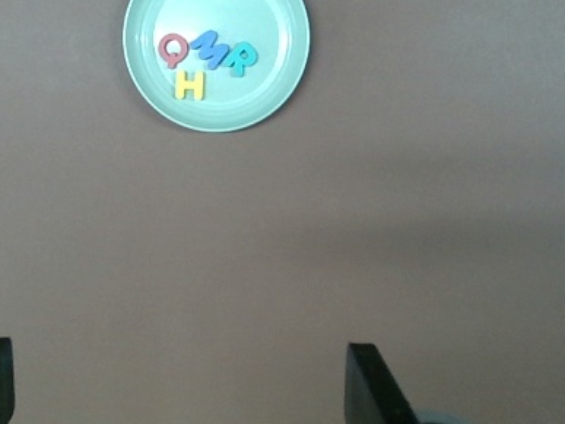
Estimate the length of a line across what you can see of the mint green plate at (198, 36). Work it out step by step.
Physical size ~ 19.9 cm
Edge pixels: (123, 36), (308, 36)
Apparent size = 308 - 123 = 185 px
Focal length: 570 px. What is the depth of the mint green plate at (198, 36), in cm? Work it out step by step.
Depth = focal length * physical size / apparent size = 570 * 19.9 / 185 = 61.3 cm
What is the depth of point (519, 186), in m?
0.634
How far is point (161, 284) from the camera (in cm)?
66.8
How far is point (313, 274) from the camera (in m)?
0.658
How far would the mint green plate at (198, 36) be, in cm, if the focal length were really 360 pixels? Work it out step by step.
Depth = focal length * physical size / apparent size = 360 * 19.9 / 185 = 38.7 cm
